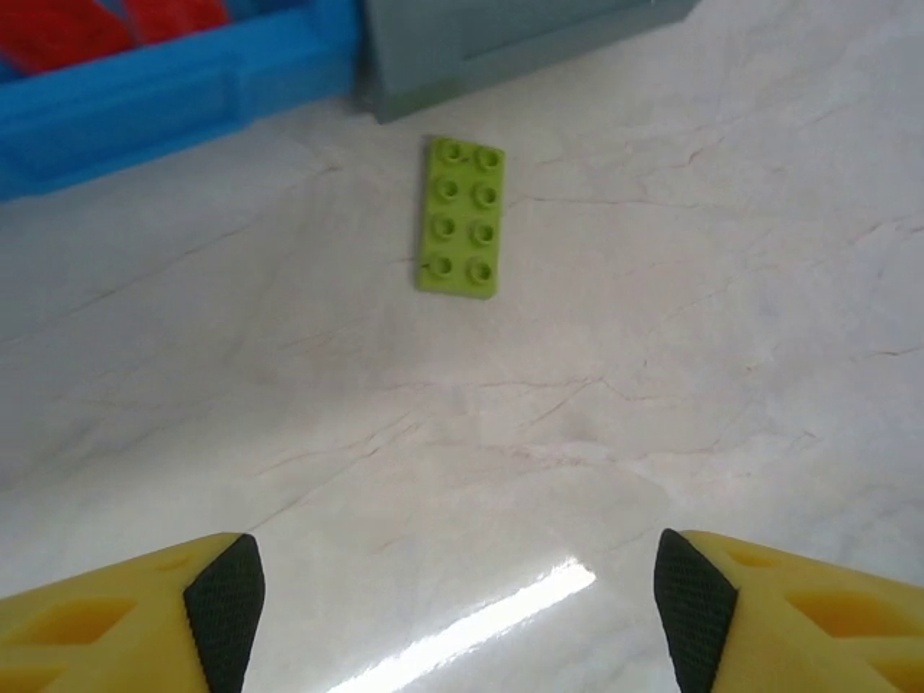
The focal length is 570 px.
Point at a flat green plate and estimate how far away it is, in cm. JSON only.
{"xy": [462, 217], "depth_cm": 23.0}
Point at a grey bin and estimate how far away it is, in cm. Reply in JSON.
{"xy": [506, 45], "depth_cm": 20.3}
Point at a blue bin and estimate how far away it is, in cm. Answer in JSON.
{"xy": [173, 88], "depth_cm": 16.5}
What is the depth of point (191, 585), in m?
0.071
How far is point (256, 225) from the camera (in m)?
0.218
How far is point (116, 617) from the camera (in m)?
0.068
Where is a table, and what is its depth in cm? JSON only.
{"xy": [695, 361], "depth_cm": 26.1}
